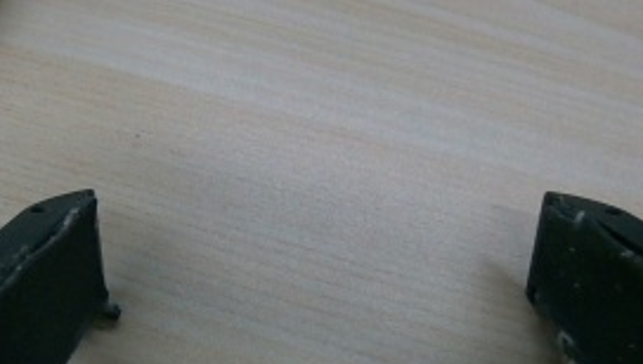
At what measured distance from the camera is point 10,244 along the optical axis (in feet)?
0.219

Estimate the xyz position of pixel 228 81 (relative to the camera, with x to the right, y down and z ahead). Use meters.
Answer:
(-0.025, -0.026, 0.133)

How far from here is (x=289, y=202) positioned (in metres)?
0.118

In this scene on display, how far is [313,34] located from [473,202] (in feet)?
0.204

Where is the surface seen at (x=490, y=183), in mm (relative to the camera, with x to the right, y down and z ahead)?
(39, 0, 125)

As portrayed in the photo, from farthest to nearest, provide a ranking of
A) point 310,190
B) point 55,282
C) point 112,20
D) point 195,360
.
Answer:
point 112,20 → point 310,190 → point 195,360 → point 55,282

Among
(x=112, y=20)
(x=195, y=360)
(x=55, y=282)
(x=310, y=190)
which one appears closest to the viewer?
(x=55, y=282)

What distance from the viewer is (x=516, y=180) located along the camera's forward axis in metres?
0.126

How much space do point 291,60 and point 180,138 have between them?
0.037 meters

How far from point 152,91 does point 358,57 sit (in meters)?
0.055

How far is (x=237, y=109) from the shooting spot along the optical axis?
129 mm

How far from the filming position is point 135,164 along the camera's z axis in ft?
0.391

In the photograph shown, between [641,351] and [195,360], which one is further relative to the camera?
[195,360]

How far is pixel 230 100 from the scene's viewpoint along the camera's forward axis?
0.130 metres

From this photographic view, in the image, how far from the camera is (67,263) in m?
0.073

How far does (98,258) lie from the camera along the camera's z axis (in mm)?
84

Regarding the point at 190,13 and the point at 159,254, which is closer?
the point at 159,254

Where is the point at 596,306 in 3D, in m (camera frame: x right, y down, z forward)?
(0.040, 0.018, 0.079)

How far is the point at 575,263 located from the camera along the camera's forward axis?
8.3 centimetres

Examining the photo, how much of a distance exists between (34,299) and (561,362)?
0.097 meters

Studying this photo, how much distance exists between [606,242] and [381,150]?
5.9cm

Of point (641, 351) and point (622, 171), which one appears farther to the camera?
point (622, 171)

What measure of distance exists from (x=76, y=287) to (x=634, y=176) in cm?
12.5
